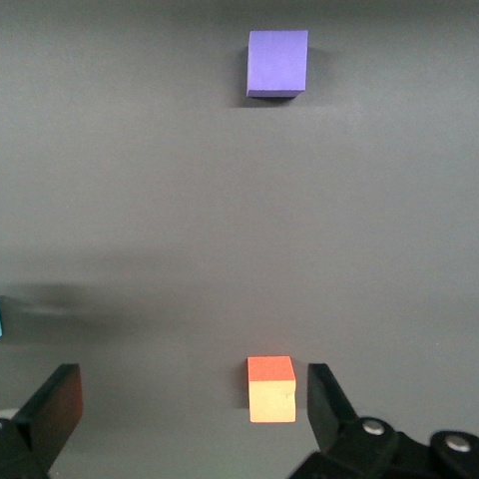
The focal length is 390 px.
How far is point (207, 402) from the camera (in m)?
0.58
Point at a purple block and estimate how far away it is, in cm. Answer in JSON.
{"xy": [276, 52], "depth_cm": 41.3}
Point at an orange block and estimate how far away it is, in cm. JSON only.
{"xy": [270, 373], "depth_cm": 51.9}
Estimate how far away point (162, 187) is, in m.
0.51
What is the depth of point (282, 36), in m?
0.41
